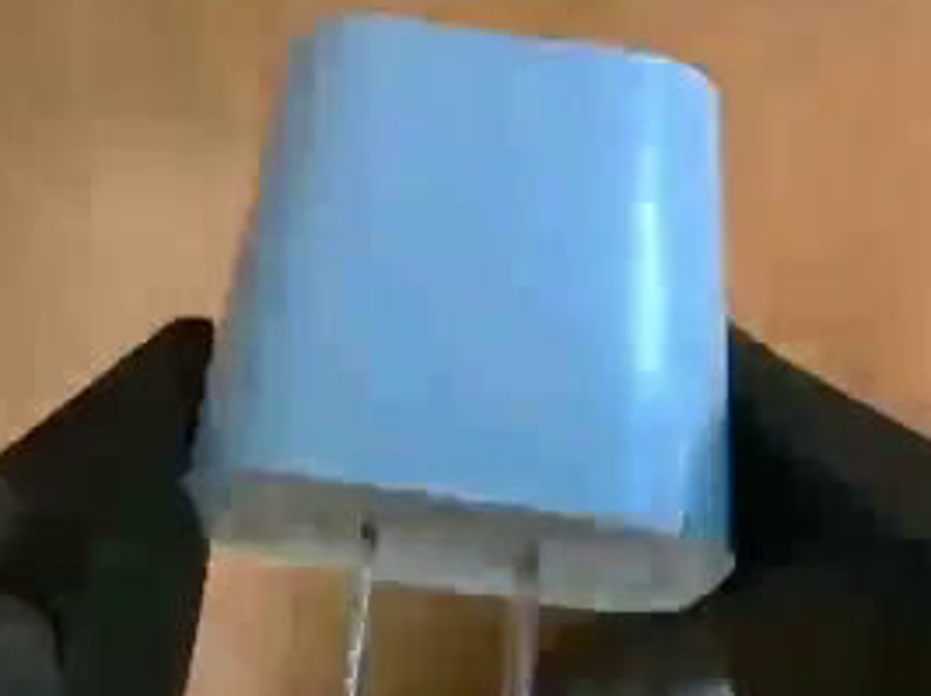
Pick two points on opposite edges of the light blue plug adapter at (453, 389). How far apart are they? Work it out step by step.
Physical size ≈ 3.8 cm
Edges: (217, 342), (729, 444)
Size in the image = √((729 − 217)² + (444 − 342)²) = 522 px
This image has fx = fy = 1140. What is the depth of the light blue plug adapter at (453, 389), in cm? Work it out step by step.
Distance from the camera = focal length × physical size ÷ size in the image = 1140 × 3.8 ÷ 522 = 8.3 cm
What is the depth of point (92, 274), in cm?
16.3
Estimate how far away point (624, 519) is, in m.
0.076
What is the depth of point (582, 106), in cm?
8.7
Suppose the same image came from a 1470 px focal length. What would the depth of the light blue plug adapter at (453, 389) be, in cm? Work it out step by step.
Distance from the camera = focal length × physical size ÷ size in the image = 1470 × 3.8 ÷ 522 = 10.7 cm
